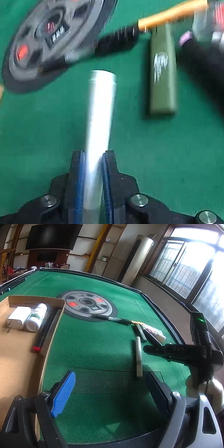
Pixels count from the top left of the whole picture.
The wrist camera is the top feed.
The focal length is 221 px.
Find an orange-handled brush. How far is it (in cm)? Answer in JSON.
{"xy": [169, 16], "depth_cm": 17.6}
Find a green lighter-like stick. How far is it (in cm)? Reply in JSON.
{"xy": [162, 72], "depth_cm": 15.3}
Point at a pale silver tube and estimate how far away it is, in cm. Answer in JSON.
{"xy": [99, 122], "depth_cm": 12.3}
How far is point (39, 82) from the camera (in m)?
0.265
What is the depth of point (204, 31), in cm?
14.5
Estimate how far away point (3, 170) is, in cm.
23.6
